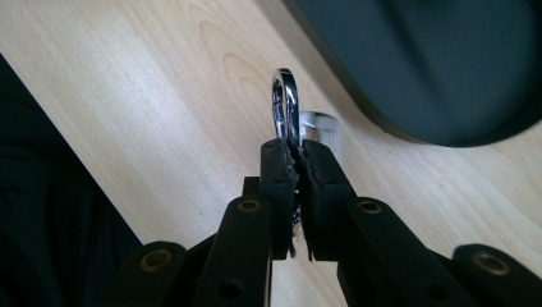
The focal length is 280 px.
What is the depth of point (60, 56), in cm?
20.8
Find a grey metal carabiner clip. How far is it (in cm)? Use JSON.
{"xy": [285, 88], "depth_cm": 10.2}
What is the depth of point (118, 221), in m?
0.251
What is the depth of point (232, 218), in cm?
7.0
